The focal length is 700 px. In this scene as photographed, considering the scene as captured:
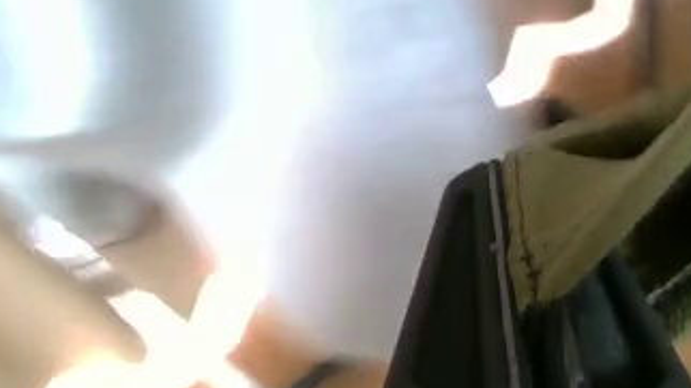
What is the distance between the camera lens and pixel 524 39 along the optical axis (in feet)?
2.96

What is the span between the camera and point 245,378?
34.65 inches

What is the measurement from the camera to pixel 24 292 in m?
0.75

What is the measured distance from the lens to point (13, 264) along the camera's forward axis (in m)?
0.73

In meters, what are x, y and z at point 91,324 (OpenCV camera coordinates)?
(-0.277, 0.146, 0.824)

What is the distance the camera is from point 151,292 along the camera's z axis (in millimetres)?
853

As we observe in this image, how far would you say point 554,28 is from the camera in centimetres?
90.3

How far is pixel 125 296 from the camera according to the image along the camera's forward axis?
0.83 m

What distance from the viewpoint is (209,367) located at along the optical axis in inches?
35.68

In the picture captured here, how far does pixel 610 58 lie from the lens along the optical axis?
930mm
